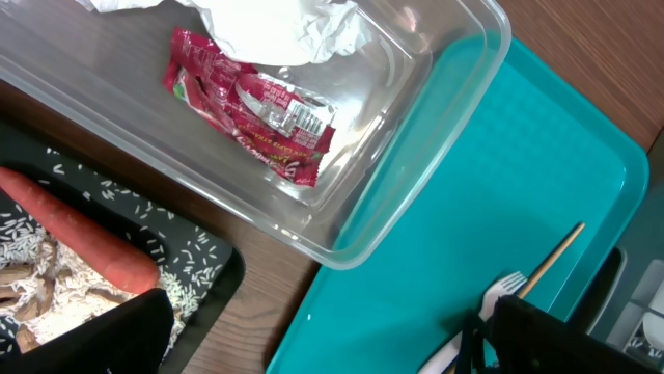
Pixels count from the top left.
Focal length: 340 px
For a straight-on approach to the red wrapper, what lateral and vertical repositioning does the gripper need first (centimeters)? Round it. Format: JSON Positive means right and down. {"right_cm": -5, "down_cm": -1}
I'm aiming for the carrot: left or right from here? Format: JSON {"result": "left"}
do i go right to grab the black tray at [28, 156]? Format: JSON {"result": false}
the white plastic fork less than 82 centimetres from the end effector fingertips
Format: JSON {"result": true}
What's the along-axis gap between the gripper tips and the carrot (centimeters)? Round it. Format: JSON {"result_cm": 12}
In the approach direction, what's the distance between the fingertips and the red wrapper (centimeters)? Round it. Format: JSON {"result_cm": 18}
